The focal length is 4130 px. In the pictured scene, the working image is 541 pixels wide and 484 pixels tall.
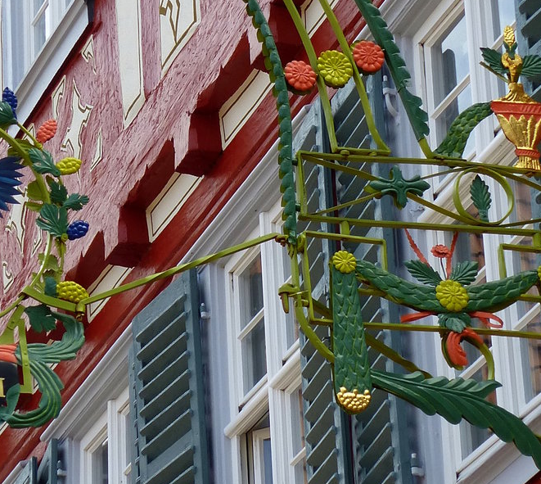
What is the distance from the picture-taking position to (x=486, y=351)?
379 inches

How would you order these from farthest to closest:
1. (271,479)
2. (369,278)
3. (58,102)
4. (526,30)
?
(58,102) → (271,479) → (526,30) → (369,278)

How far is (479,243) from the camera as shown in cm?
1284

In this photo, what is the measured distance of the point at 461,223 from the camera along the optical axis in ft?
35.6

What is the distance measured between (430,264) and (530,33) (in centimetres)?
141

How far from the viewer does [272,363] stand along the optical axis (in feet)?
49.3

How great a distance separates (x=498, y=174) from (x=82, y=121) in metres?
8.96

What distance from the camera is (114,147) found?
18227mm

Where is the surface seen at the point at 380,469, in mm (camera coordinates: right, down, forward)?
(345, 711, 12934)

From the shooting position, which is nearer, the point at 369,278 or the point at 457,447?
the point at 369,278

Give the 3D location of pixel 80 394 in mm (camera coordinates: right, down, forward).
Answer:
(-863, 692, 18776)

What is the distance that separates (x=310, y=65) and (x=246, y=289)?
18.6 feet

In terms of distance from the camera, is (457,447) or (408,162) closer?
(408,162)

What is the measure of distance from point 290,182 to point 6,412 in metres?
0.94

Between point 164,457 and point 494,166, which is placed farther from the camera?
point 164,457

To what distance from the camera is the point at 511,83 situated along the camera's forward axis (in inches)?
414

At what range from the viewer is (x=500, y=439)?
10761 millimetres

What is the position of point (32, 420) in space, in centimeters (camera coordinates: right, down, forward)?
(-60, 45, 1042)

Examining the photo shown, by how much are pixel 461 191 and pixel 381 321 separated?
598 mm

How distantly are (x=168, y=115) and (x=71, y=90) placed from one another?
8.45 feet

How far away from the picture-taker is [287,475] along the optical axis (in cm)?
1464

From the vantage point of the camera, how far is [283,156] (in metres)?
10.3

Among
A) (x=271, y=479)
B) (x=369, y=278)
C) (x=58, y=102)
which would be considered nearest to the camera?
(x=369, y=278)
